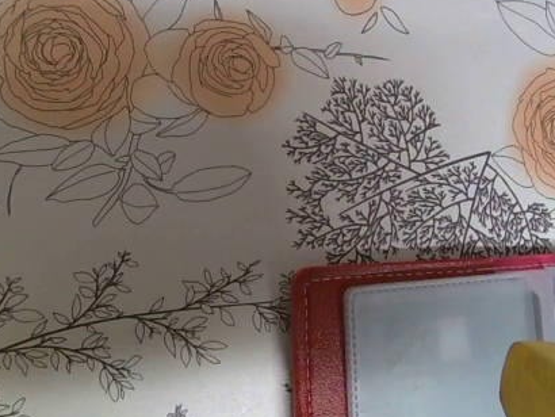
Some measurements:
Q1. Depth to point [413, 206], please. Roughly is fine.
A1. 15 cm.

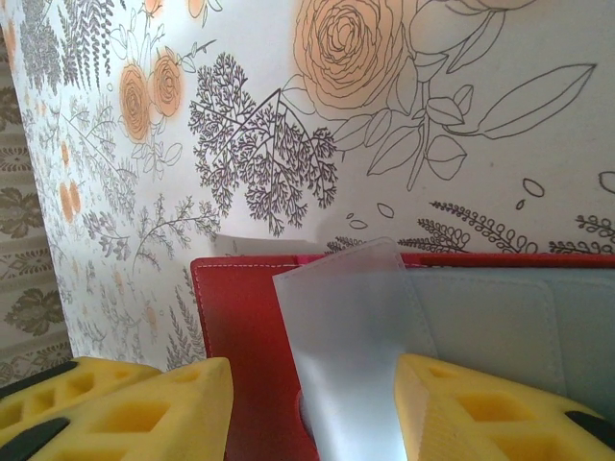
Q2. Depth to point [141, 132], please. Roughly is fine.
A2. 20 cm.

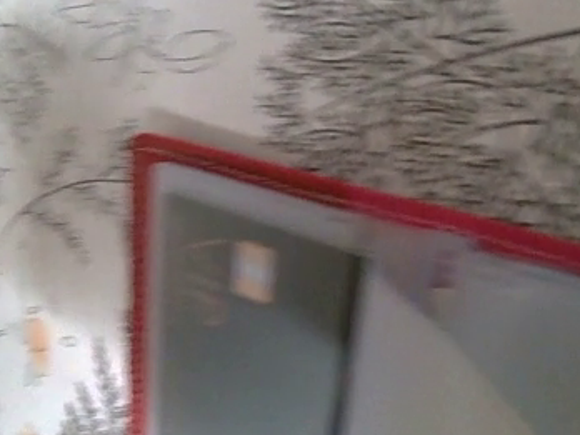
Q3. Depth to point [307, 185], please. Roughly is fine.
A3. 12 cm.

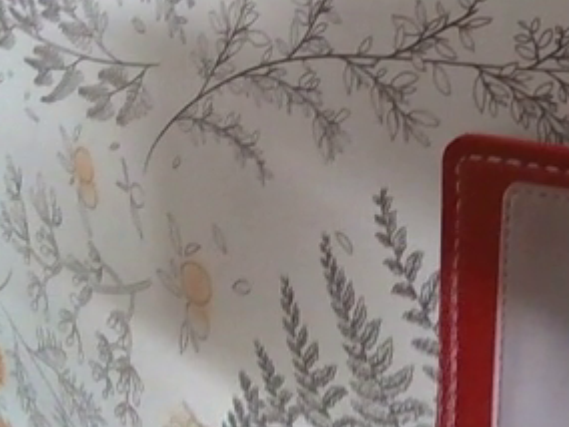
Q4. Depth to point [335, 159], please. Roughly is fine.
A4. 15 cm.

